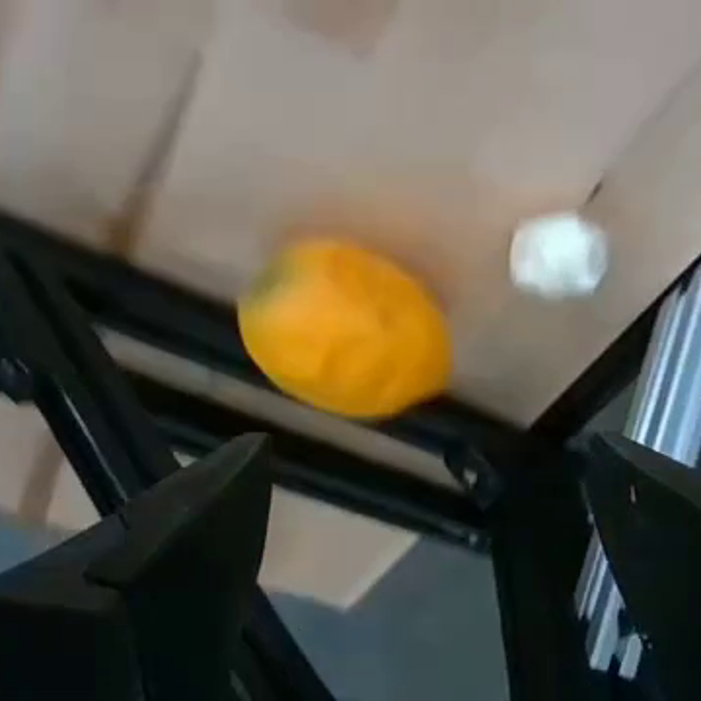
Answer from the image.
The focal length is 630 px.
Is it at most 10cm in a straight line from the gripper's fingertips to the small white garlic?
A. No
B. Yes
A.
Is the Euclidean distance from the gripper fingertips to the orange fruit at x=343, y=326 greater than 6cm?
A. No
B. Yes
B.
